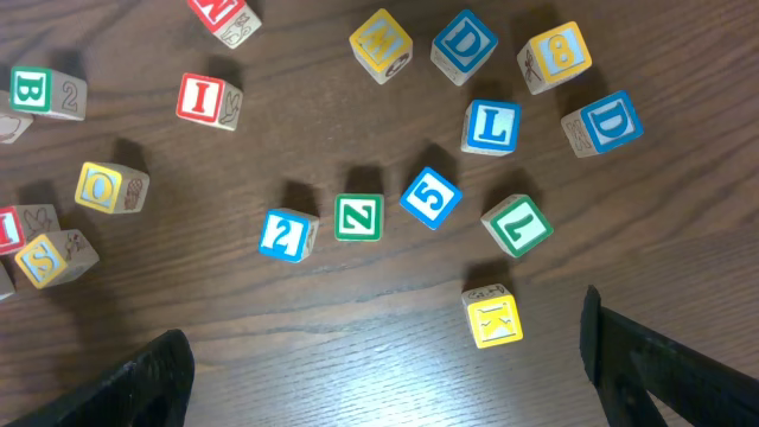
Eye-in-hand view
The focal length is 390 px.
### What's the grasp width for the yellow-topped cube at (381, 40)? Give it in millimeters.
34 mm

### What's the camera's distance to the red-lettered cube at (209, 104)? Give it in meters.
0.256 m

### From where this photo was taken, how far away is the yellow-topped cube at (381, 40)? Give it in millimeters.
245 mm

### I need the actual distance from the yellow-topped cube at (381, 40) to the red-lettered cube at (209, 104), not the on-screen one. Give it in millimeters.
121 mm

